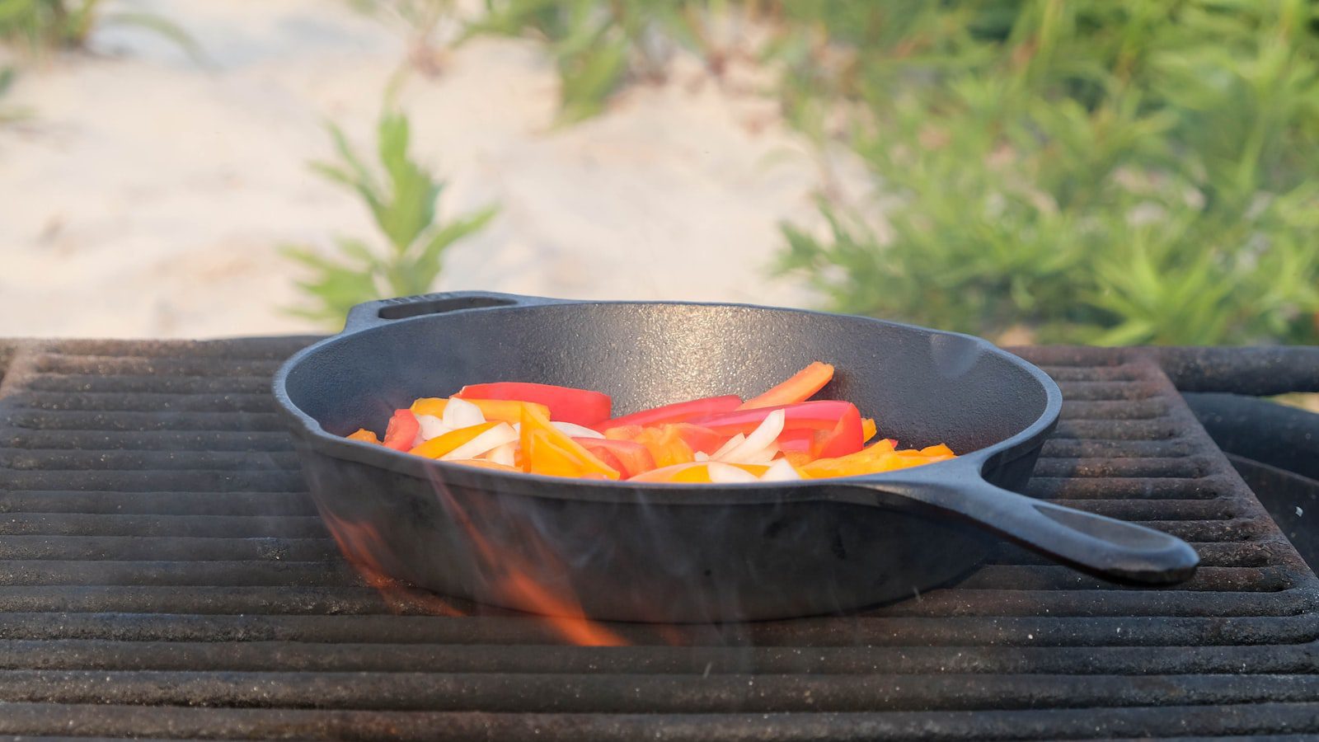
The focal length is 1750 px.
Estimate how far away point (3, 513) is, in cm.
69.2
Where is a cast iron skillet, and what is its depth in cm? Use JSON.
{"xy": [683, 523], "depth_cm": 55.0}
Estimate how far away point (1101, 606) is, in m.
0.635
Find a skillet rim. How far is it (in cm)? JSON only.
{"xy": [653, 490], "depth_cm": 54.2}
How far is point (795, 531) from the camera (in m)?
0.556
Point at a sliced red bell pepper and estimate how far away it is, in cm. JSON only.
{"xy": [798, 420], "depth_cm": 68.6}
